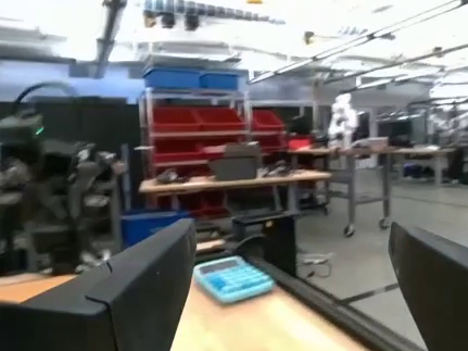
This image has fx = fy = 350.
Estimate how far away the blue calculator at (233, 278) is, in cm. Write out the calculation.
Real size ≈ 11.4 cm
Endpoints: (202, 286), (262, 271)
Size in pixels = √((262 - 202)² + (286 - 271)²) = 62 px
Distance = focal length · real size / size in pixels = 350 · 11.4 / 62 = 64.4 cm
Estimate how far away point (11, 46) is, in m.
3.950
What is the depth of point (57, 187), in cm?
53.7
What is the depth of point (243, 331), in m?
0.515
